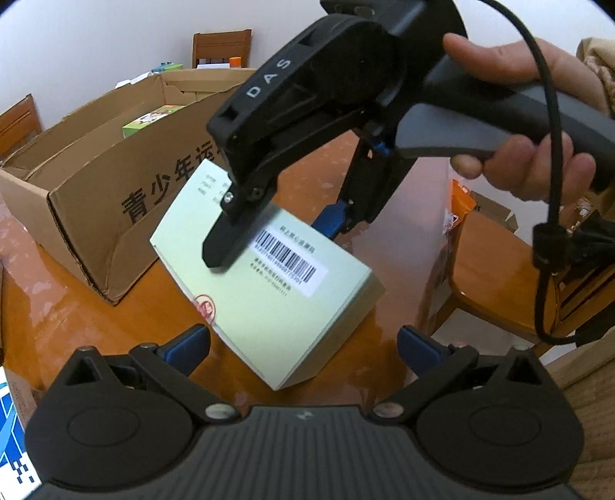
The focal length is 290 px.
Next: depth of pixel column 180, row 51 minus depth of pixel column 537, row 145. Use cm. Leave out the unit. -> 106.2
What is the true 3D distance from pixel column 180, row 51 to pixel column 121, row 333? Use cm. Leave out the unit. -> 162.1
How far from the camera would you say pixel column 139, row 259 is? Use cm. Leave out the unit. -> 20.4
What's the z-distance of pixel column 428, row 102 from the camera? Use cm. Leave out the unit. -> 11.5
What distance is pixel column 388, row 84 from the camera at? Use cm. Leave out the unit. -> 11.5
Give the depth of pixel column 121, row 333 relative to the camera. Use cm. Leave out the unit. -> 17.5
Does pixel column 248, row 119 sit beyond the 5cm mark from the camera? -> yes
